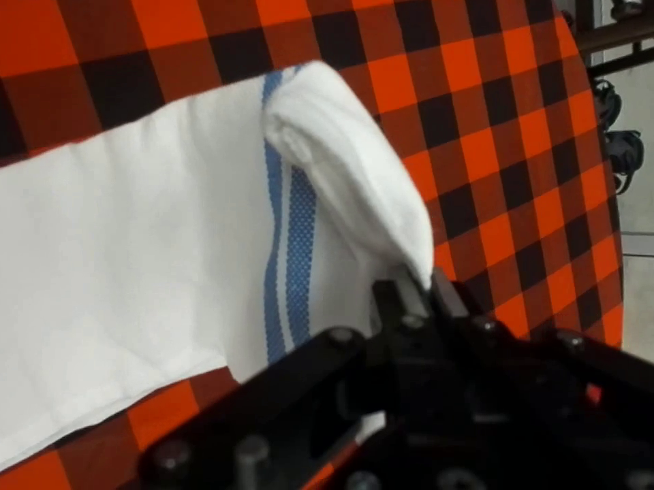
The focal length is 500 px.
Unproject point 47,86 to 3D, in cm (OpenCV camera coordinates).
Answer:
(-15.4, -8.7, 27.4)

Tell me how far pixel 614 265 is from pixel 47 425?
0.566 meters

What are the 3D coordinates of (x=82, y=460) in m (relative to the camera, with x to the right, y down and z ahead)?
(-0.142, 0.126, 0.289)

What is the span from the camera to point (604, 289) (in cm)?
55.9

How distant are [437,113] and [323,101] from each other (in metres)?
0.291

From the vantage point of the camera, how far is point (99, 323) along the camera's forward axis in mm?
281

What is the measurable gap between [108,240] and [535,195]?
392 millimetres

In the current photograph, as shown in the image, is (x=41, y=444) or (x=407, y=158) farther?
(x=407, y=158)

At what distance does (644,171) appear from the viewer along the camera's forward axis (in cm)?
207.6

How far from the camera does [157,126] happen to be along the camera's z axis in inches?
11.45

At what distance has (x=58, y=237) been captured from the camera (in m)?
0.270

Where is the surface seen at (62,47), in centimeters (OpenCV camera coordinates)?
(-14.7, -11.0, 27.7)

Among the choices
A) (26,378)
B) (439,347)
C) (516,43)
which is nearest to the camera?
(439,347)

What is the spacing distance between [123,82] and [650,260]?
2324mm

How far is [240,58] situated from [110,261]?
15.6 centimetres

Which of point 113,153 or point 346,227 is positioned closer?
point 346,227

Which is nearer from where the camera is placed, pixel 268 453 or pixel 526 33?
pixel 268 453

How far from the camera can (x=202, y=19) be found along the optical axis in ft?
1.041

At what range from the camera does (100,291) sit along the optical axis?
280mm

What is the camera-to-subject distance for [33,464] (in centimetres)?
27.7

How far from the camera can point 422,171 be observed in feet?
1.367

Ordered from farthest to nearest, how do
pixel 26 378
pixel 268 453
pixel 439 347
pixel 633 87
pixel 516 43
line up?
pixel 633 87 → pixel 516 43 → pixel 26 378 → pixel 439 347 → pixel 268 453

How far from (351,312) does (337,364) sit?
2.31 inches
